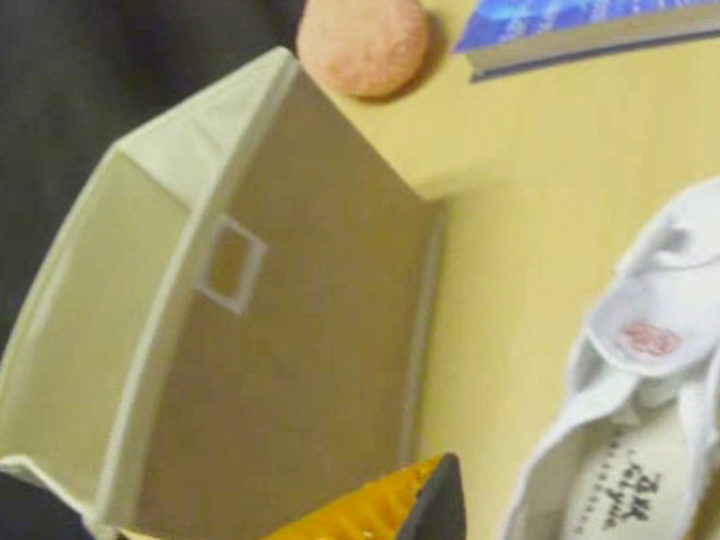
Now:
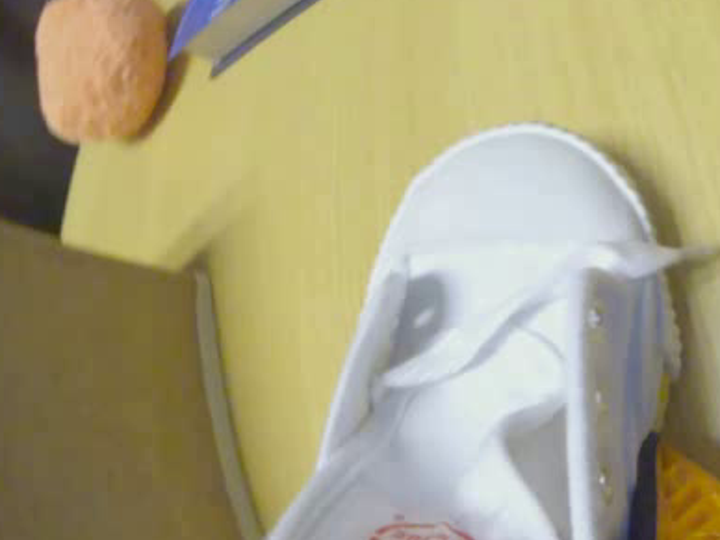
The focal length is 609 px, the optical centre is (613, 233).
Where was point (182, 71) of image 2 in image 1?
[439, 64]
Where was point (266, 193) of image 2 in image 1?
[516, 177]
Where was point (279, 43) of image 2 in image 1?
[545, 80]
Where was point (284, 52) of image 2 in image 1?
[550, 88]
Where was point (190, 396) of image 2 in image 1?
[403, 290]
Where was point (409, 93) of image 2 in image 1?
[654, 146]
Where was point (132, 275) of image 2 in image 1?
[397, 193]
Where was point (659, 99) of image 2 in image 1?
out of view
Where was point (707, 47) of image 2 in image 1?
out of view
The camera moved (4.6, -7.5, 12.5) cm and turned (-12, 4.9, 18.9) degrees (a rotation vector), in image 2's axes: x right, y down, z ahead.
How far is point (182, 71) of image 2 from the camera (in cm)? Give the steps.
In image 1: (439, 64)
Lens distortion: too large to triangulate
Depth: about 36.4 cm
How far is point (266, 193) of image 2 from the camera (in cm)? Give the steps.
In image 1: (516, 177)
Lens distortion: too large to triangulate
Depth: about 26.6 cm
